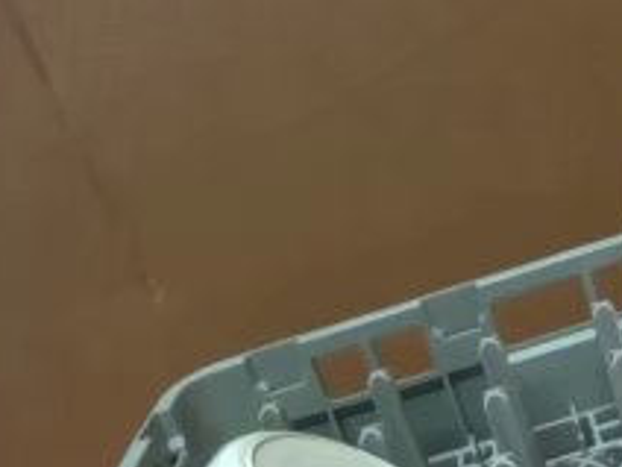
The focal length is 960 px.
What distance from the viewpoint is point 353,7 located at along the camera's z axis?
1.888 ft

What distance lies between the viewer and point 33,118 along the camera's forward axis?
0.602 metres

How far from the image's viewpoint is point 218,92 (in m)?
0.592

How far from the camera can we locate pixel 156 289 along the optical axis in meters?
0.626

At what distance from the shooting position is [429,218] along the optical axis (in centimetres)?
60.6

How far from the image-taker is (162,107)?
597mm

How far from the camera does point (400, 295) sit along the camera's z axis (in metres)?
0.619

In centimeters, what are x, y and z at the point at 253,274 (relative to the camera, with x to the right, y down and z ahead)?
(-3.3, 2.7, 62.0)

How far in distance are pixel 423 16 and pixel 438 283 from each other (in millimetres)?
165

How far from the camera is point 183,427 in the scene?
441mm

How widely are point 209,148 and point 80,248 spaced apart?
10.1 centimetres

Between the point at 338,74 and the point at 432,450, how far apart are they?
9.28 inches

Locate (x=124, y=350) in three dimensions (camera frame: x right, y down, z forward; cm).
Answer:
(-11.4, 7.6, 63.7)

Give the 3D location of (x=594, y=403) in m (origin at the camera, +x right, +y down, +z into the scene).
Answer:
(0.134, 0.080, 0.431)

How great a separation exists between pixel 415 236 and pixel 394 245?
1.4cm

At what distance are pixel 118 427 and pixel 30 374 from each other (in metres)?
0.063

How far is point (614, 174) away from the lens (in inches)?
23.30
